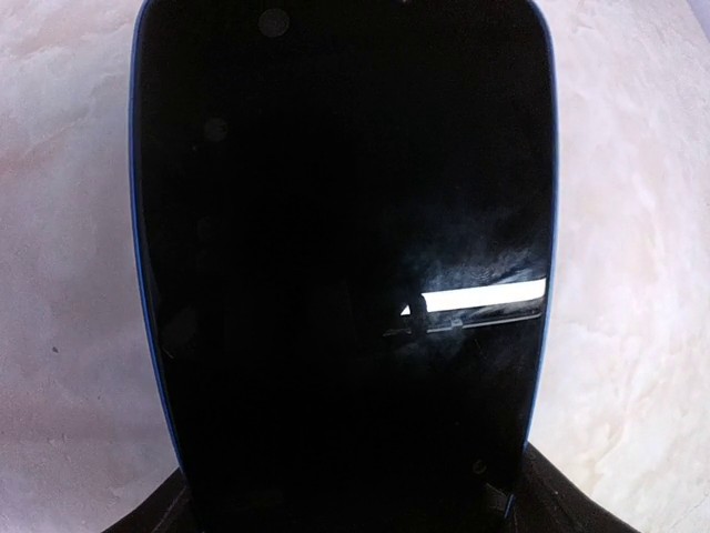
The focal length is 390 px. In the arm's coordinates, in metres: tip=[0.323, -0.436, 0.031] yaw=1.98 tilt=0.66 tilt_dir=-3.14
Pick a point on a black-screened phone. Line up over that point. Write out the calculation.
Black-screened phone: pixel (345, 222)
Going straight down, the gripper lands at: (360, 461)
Error right in the image ≈ -0.014 m
Error up in the image ≈ 0.052 m
Image right, in the arm's axes = (cos(yaw), sin(yaw)) = (cos(1.98), sin(1.98)) = (-0.398, 0.917)
Image up, in the arm's axes = (-sin(yaw), cos(yaw)) = (-0.917, -0.398)
Move = error right × image right + error up × image up = -0.014 × (-0.398, 0.917) + 0.052 × (-0.917, -0.398) = (-0.042, -0.034) m
New position = tip + move = (0.323, -0.436) + (-0.042, -0.034) = (0.281, -0.470) m
Distance to move = √((-0.042)² + (-0.034)²) = 0.054 m
Lined up already (within 0.02 m)? 0.054 ≥ 0.02, so no
